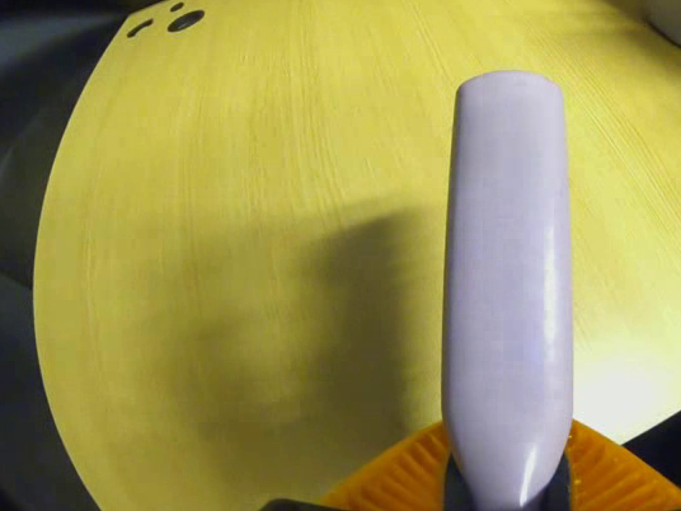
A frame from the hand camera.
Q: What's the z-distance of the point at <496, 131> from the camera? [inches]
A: The camera is 4.6 inches from the point at <496, 131>.
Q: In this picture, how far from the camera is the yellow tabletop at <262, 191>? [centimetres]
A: 29.3 centimetres from the camera.
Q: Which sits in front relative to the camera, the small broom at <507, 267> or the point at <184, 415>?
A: The nearer one is the small broom at <507, 267>.
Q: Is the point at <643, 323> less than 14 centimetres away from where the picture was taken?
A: No.
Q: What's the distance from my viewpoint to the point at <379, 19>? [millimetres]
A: It's roughly 351 millimetres from the lens.
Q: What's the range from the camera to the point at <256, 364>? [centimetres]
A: It's 25.0 centimetres away.
